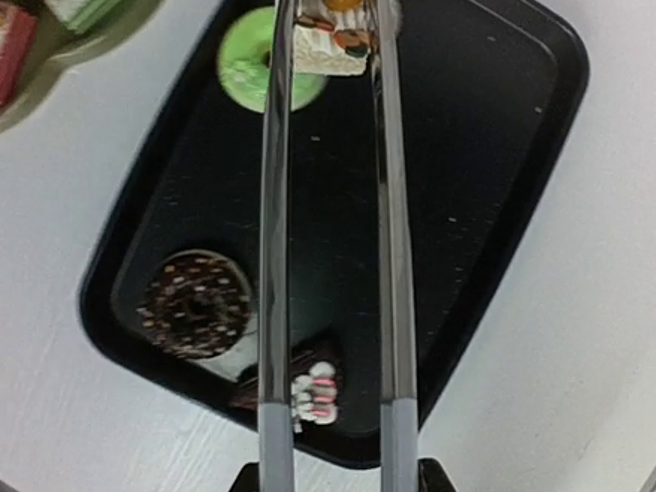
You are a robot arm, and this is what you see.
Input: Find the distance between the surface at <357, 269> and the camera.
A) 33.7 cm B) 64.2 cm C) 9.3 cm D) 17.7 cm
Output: A
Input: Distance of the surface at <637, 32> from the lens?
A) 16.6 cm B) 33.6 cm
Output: B
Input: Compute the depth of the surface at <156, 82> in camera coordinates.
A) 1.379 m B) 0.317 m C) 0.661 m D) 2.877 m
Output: B
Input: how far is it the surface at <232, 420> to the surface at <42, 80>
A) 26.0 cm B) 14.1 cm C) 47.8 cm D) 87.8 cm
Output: A
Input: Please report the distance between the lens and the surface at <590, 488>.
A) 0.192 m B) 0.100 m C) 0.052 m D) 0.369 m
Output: D
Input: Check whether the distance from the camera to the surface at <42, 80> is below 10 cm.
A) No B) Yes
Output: A
